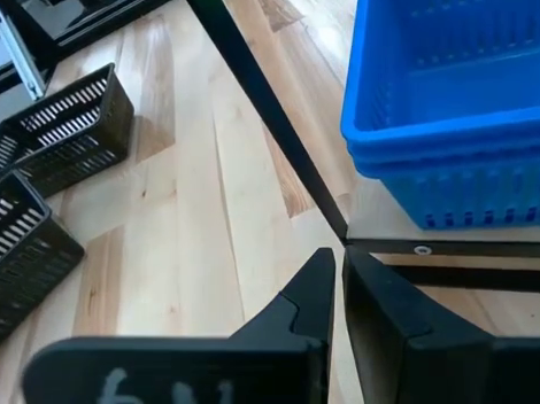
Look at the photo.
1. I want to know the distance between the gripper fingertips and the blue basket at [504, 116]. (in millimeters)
62 millimeters.
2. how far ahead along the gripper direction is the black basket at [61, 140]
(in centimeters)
25.0 centimeters.
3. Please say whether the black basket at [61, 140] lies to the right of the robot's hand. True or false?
False.
